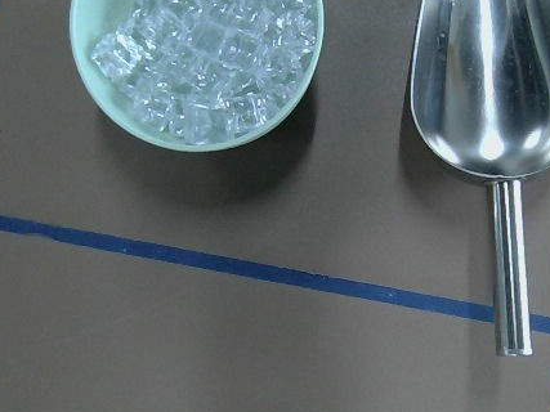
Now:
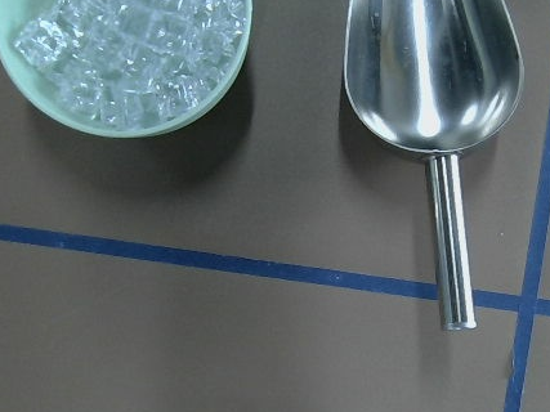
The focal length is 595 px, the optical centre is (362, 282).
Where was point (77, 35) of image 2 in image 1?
[150, 48]
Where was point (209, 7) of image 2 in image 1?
[279, 25]
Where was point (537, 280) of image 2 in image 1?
out of view
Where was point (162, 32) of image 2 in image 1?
[234, 49]
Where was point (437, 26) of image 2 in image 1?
[503, 48]
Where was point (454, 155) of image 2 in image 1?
[516, 180]
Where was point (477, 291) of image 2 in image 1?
[531, 316]
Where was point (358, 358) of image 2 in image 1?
[408, 375]
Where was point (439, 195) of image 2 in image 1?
[500, 220]
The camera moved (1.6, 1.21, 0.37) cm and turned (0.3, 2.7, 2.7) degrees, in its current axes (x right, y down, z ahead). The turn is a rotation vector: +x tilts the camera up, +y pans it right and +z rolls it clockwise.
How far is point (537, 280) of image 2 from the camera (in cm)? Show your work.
Match in image 1: out of view, so can't triangulate
Depth ≈ 36.9 cm
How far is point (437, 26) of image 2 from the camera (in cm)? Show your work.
Match in image 1: (503, 48)
Lens distortion: small
Without the rotation = (503, 48) rotated by (-0.3, -2.7, -2.7) degrees = (463, 48)
Disparity in x = 463 - 437 = 26 px
Pixels from centre = 463 - 362 = 101 px
Depth = (focal length · move right - pixels from centre · move ahead) / disparity = (595 · 1.6 - 101 · 0.37) / 26 = (952 - 37.37) / 26 = 914.63 / 26 = 35.2 cm
